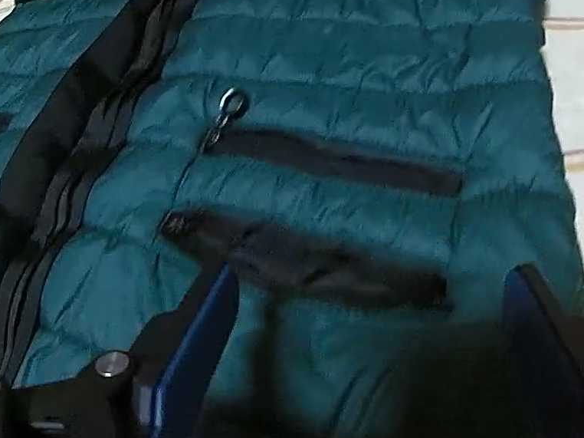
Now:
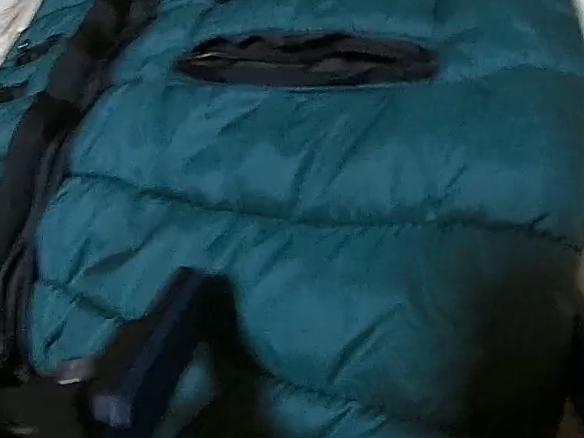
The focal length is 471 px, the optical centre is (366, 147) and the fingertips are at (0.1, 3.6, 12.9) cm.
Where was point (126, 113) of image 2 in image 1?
[112, 280]
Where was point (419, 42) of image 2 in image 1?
[438, 268]
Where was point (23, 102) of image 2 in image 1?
out of view
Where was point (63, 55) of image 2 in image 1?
[17, 158]
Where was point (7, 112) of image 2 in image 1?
out of view
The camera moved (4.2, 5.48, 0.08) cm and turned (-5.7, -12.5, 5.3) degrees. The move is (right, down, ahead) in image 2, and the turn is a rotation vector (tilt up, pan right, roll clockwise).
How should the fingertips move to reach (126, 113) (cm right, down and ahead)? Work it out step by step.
In image 1: (112, 280)
Lens distortion: too large to triangulate
Depth ≈ 17.7 cm
Right of the camera ≈ -9.9 cm
Down from the camera ≈ -1.4 cm
Offset = (right, down, depth) - fingertips = (-9.9, -1.4, 17.7) - (0.1, 3.6, 12.9) = (-10.0, -5.0, 4.8) cm
Would closing now pinch that exact spot? no
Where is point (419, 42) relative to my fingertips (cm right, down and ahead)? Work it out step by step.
In image 1: (438, 268)
Lens distortion: small
Corrected for the turn = (438, 268) rotated by (5.7, 12.5, -5.3) degrees = (555, 213)
Shift in y = 213 - 42 = 171 px
Pixels from centre = 213 - 147 = 66 px
Depth = (focal length * move down - pixels from centre * move ahead) / shift = (471 * 5.48 - 66 * 0.08) / 171 = (2581.08 - 5.28) / 171 = 2575.8 / 171 = 15.1 cm
Right of the camera = (x - centre x) * depth / focal length = (419 - 366) * 15.1 / 471 = 1.7 cm
Down from the camera = (y - centre y) * depth / focal length = (42 - 147) * 15.1 / 471 = -3.4 cm
Offset = (right, down, depth) - fingertips = (1.7, -3.4, 15.1) - (0.1, 3.6, 12.9) = (1.6, -7.0, 2.2) cm
Would closing now pinch that exact spot? no
